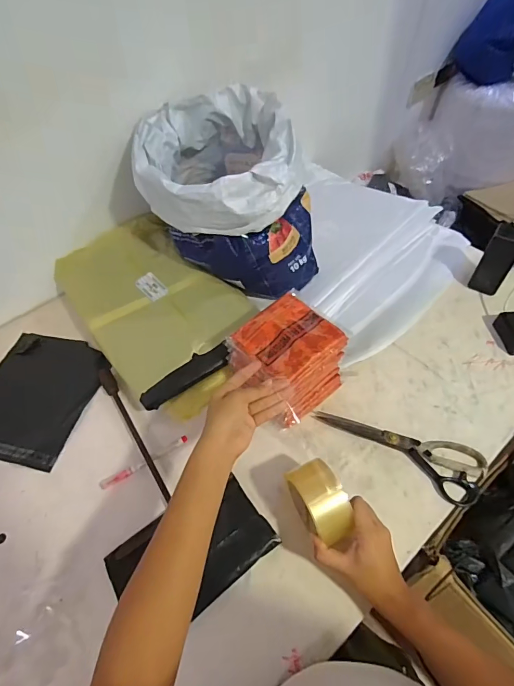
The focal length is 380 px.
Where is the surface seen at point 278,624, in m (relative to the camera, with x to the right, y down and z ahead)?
(0.026, 0.342, 0.459)

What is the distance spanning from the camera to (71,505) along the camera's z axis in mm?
557

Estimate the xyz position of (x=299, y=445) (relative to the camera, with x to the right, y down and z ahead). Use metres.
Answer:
(0.068, 0.162, 0.597)

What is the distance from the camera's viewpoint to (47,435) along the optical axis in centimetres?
64.1

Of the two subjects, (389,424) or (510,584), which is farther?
(510,584)

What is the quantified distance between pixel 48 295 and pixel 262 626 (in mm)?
739

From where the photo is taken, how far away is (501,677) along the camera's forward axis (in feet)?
1.082

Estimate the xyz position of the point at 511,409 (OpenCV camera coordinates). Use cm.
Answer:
(40.7, 10.7, 60.6)

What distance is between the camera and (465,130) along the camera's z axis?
4.156 ft

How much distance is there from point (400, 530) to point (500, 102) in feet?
4.420

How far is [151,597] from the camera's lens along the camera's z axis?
1.051 ft

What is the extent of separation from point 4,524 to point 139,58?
2.586ft

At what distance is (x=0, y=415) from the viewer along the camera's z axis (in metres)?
0.675

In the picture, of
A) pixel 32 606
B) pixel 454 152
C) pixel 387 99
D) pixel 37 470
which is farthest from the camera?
pixel 454 152

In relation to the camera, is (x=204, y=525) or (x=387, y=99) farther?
(x=387, y=99)

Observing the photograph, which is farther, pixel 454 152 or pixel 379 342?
pixel 454 152

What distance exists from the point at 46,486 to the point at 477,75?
1.656m

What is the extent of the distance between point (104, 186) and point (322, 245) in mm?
480

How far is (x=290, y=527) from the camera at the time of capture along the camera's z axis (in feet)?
1.726

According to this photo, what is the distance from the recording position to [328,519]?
44.3 centimetres

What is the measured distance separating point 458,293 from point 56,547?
833 millimetres

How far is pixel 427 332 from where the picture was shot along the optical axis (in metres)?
0.721

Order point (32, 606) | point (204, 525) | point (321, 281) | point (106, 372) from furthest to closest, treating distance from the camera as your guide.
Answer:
point (321, 281)
point (106, 372)
point (32, 606)
point (204, 525)
